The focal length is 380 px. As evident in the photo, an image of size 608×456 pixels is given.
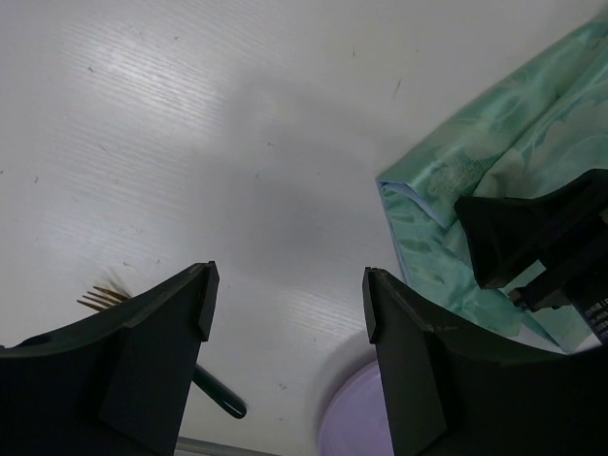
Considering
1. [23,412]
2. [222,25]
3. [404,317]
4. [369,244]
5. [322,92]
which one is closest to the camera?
[23,412]

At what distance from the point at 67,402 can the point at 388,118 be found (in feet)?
0.979

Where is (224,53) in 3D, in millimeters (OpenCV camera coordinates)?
(-58, -128, 280)

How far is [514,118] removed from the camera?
0.328 meters

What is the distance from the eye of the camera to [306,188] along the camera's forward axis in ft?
1.045

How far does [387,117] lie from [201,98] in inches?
5.81

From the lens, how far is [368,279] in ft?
0.487

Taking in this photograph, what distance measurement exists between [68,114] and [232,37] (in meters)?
0.131

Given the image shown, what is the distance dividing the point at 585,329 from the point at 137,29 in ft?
1.673

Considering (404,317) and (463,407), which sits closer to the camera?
(463,407)

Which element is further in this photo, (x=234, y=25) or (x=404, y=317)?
(x=234, y=25)

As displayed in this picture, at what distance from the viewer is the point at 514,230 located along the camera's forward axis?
25.0 centimetres

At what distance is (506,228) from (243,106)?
20.9 centimetres

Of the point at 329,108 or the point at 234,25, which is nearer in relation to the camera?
the point at 234,25

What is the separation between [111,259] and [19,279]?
0.072 metres

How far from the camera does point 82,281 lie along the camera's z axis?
0.310 meters

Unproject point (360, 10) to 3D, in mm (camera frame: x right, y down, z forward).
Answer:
(43, -164, 287)

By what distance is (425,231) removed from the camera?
347 millimetres

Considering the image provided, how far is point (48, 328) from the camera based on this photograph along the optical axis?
1.037 ft

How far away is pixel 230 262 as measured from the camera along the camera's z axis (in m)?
0.326

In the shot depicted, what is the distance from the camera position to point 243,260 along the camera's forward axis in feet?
1.074

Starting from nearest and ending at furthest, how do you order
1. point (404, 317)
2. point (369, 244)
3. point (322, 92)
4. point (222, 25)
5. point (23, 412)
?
point (23, 412) → point (404, 317) → point (222, 25) → point (322, 92) → point (369, 244)

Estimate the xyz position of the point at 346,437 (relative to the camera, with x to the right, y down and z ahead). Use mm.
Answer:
(44, 220, 396)
